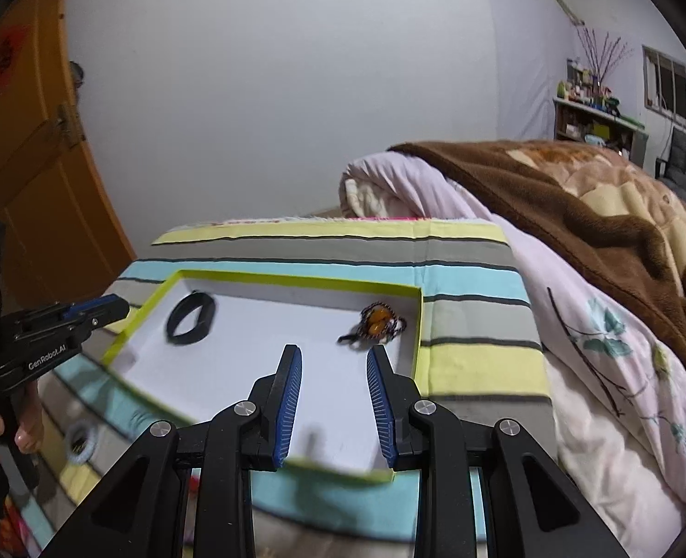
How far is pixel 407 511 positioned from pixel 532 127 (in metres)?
2.19

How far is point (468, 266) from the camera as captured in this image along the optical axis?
283 mm

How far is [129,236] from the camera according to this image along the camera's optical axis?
1.14 meters

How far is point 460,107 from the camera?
4.105 feet

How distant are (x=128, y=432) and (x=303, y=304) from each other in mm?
215

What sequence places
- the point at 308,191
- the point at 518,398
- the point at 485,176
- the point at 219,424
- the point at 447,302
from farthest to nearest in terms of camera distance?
the point at 308,191 → the point at 485,176 → the point at 447,302 → the point at 518,398 → the point at 219,424

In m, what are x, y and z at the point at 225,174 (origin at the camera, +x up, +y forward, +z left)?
(0.477, 1.144, 0.525)

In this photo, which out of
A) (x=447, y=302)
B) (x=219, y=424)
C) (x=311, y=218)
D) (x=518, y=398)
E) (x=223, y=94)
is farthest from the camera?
(x=223, y=94)

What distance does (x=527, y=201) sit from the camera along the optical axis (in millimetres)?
445

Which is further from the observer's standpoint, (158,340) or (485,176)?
(485,176)

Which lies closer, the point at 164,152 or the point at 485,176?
the point at 485,176

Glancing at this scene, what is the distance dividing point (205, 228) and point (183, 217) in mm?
934

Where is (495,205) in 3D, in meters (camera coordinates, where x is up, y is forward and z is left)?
(0.135, 0.460, -0.284)

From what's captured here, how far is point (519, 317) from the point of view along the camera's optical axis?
22.2 centimetres

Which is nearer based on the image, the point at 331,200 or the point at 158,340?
the point at 158,340

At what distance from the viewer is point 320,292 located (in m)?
0.26

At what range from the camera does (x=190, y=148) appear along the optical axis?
3.348 feet

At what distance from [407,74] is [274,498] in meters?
1.52

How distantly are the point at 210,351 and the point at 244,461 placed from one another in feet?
0.67

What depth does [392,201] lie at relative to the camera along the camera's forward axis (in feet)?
1.88

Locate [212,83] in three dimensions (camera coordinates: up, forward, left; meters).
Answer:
(0.822, 0.884, 0.534)

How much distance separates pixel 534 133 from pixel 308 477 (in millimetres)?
2234

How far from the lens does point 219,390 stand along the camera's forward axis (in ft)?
0.68
